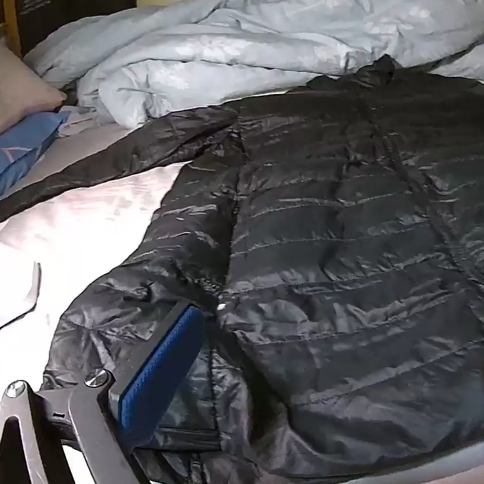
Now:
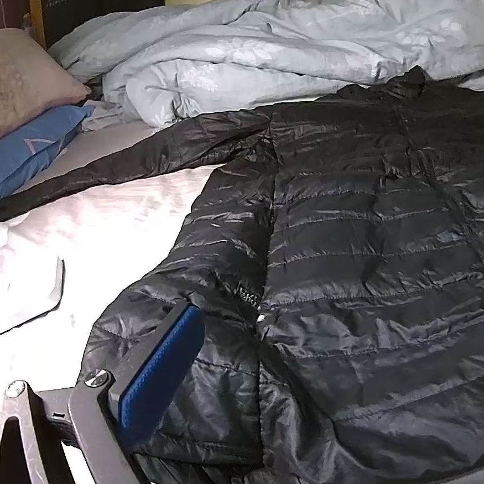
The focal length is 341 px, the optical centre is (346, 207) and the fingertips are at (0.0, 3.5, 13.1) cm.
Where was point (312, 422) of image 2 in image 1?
[266, 407]
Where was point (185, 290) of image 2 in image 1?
[146, 280]
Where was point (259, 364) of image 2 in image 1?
[212, 349]
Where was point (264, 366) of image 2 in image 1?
[217, 351]
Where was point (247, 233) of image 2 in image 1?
[210, 224]
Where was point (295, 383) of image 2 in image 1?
[249, 368]
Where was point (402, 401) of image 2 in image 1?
[358, 385]
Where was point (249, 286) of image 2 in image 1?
[210, 275]
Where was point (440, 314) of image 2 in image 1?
[399, 296]
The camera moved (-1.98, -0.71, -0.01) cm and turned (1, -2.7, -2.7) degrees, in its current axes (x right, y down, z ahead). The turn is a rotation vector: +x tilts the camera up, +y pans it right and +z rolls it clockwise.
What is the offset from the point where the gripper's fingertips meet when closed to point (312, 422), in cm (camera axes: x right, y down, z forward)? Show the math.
Same point in image 1: (266, 407)
Lens distortion: too large to triangulate
Depth by eye ≈ 13.6 cm
Right of the camera ≈ -1.6 cm
Down from the camera ≈ 10.1 cm
From the fingertips = (right, down, depth) − fingertips = (-1.6, 10.1, 13.6) − (0.0, 3.5, 13.1) = (-1.6, 6.6, 0.5) cm
Would closing now pinch that exact spot? no
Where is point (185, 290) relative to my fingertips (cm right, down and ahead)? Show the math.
Same point in image 1: (146, 280)
Lens distortion: too large to triangulate
Depth by eye ≈ 19.4 cm
Right of the camera ≈ -10.2 cm
Down from the camera ≈ 5.3 cm
From the fingertips = (right, down, depth) − fingertips = (-10.2, 5.3, 19.4) − (0.0, 3.5, 13.1) = (-10.2, 1.8, 6.3) cm
Would closing now pinch that exact spot? no
